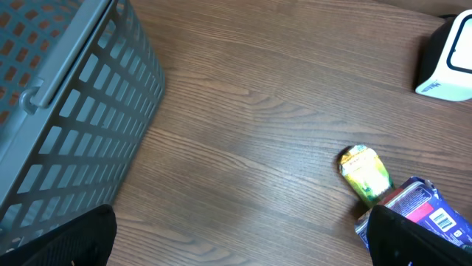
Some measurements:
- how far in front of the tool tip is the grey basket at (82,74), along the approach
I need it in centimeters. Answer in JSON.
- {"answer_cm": 14.8}
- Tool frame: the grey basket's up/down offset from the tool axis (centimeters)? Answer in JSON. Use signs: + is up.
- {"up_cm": 2.5}
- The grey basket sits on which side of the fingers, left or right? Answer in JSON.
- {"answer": "left"}
